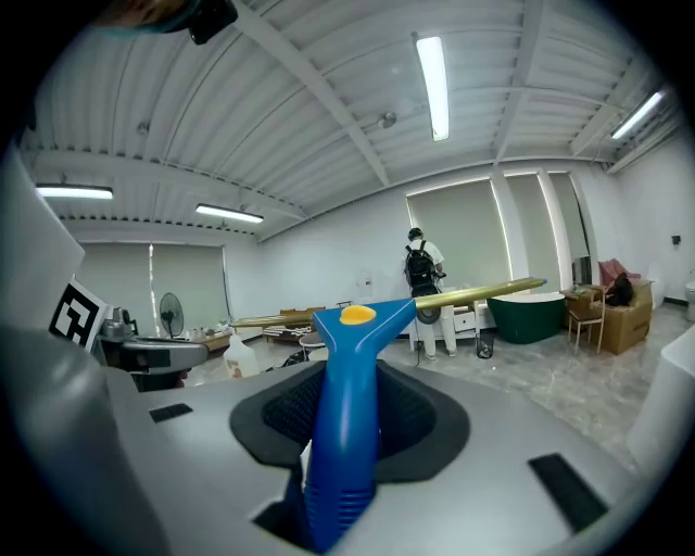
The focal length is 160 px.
Of the spot at (359, 285) and the spot at (326, 305), the shallower in depth is the spot at (359, 285).
Along the camera's viewing axis, the spot at (287, 255) is 4.32 m out.
The image puts the spot at (469, 263) at a depth of 2.64 m.
The spot at (481, 320) is at a depth of 2.42 m.
The spot at (457, 335) lies at roughly 2.18 m from the camera.
